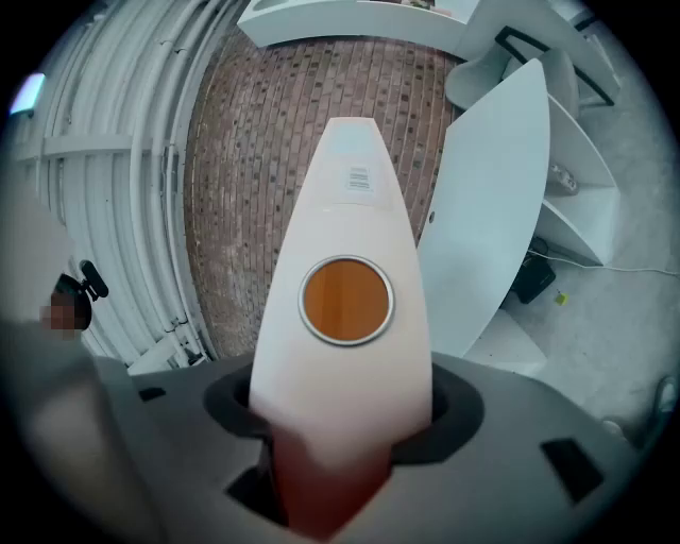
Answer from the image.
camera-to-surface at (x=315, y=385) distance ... 2.2 inches
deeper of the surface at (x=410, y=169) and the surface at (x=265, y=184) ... the surface at (x=265, y=184)
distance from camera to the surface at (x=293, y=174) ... 31.4 inches
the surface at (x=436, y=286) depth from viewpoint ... 22.0 inches
